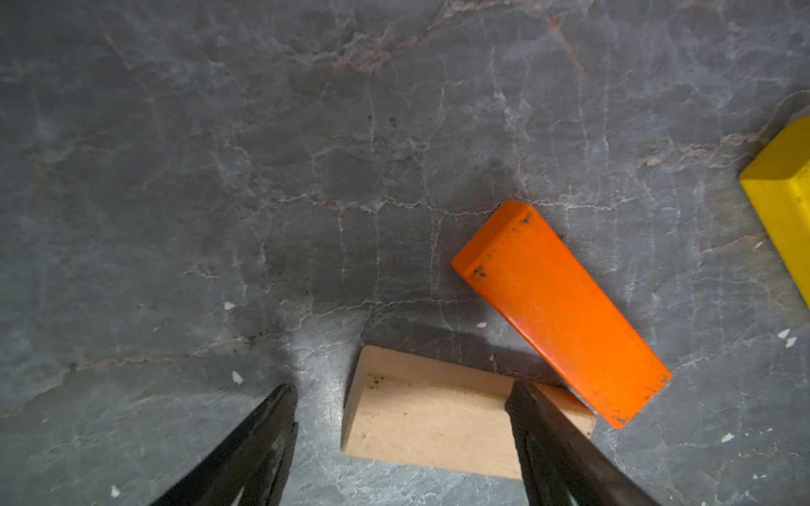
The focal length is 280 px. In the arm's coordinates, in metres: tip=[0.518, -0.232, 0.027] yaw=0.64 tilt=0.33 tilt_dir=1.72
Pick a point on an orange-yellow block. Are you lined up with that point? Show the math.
Orange-yellow block: pixel (516, 262)
Going straight down, the gripper lands at: (403, 401)
Offset right in the picture: about 0.033 m
Offset up in the picture: about 0.046 m
Picture right, in the arm's axes = (cos(yaw), sin(yaw)) = (cos(0.64), sin(0.64)) = (0.802, 0.597)
Picture up, in the arm's axes = (-sin(yaw), cos(yaw)) = (-0.597, 0.802)
Move = offset right * picture right + offset up * picture up = 0.033 * (0.802, 0.597) + 0.046 * (-0.597, 0.802) = (-0.001, 0.057) m
Target = tip + move = (0.518, -0.232) + (-0.001, 0.057) = (0.517, -0.175) m
Length of the move = sqrt((-0.001)^2 + 0.057^2) = 0.057 m
Lined up (within 0.02 m)? 0.057 >= 0.02, so no
